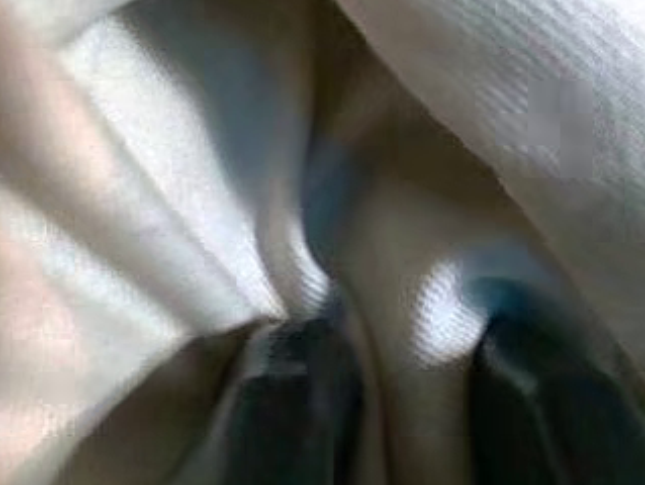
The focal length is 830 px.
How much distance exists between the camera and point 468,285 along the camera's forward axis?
0.289 ft

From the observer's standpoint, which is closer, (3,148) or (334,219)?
(3,148)

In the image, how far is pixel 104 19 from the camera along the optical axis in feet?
0.259

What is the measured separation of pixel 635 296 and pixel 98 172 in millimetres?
54

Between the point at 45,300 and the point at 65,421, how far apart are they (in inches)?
0.49

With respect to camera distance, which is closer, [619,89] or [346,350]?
[619,89]

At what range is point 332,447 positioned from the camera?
0.077 meters

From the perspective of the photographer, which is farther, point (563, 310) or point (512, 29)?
point (563, 310)

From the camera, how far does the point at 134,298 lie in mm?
88

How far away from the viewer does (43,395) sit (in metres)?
0.082

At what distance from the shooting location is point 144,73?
0.084 meters

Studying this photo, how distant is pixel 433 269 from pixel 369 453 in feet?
0.072

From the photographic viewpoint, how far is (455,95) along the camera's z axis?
0.075m

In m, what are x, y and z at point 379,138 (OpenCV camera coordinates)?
(0.006, -0.011, 0.090)

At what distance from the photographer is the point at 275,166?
92 mm

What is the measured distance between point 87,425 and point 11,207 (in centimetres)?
2.3

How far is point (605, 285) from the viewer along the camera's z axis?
0.083 m

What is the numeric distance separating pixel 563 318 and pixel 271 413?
3.4 cm

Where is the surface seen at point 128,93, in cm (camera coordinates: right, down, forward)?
(-1.9, -1.5, 8.3)

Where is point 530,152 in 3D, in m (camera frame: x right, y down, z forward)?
(0.019, -0.008, 0.076)
